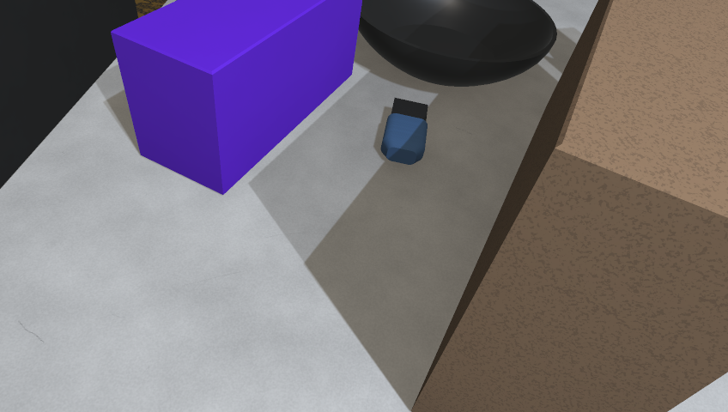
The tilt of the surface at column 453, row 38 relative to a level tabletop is 0°.
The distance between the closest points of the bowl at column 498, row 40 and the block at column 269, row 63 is 0.2 in.
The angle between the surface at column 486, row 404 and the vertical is 0°.
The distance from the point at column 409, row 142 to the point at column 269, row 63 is 3.1 in.
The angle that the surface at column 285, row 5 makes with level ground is 0°.
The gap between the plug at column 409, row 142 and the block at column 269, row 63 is 1.5 in.
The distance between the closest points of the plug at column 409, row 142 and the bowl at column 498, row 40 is 0.9 in.
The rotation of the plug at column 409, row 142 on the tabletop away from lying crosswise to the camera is 81°.
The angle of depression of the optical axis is 45°.
